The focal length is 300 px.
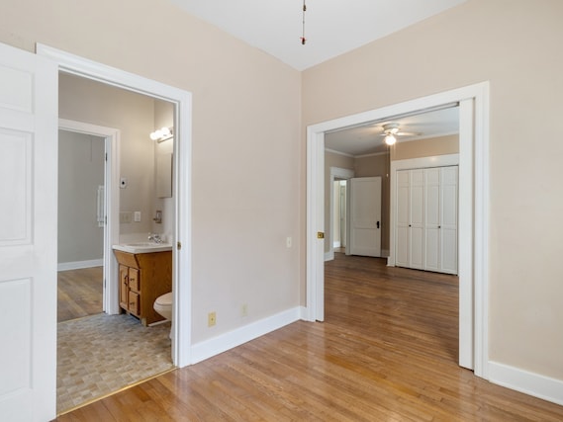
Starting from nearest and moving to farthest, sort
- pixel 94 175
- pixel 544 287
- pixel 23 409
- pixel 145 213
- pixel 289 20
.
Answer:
1. pixel 23 409
2. pixel 544 287
3. pixel 289 20
4. pixel 145 213
5. pixel 94 175

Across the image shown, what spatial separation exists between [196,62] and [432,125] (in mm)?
4257

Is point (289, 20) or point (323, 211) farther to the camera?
point (323, 211)

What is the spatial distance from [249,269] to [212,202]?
75 cm

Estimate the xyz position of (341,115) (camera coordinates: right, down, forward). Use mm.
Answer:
(589, -939, 2960)

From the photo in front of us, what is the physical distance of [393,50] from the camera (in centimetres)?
260

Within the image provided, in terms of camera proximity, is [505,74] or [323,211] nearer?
[505,74]

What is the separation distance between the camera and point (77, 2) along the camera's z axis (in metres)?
1.80

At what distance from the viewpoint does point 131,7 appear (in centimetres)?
202

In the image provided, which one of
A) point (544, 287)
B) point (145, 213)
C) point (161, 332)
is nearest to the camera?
point (544, 287)

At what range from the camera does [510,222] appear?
206cm

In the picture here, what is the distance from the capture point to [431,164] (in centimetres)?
587

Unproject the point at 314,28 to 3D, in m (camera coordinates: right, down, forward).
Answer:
(0.27, -1.52, 2.52)

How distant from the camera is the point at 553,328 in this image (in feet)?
6.25

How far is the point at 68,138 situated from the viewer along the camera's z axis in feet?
19.4

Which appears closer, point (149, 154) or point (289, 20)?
point (289, 20)

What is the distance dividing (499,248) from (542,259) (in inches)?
9.2

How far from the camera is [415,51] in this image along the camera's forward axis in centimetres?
248

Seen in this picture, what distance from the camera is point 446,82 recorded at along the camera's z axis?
2313 mm

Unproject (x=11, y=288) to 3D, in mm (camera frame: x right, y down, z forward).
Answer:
(-1372, 392, 1539)

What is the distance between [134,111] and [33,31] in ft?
6.70

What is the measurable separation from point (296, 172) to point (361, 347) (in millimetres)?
1822

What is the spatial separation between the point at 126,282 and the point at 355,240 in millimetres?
5828
